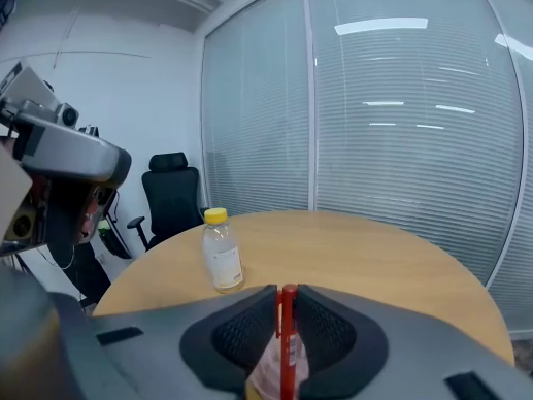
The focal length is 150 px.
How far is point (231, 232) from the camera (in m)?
0.29
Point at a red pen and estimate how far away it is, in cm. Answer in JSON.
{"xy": [289, 293], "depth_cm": 10.0}
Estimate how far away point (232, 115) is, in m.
1.05
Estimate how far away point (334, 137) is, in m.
0.76
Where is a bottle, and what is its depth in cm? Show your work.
Location: (220, 245)
Edges: (204, 253), (237, 246)
Apparent size = sqrt((237 - 204)^2 + (253 - 246)^2) = 34 px
Real size ≈ 6.4 cm
Depth = focal length * real size / apparent size = 150 * 6.4 / 34 = 28.2 cm
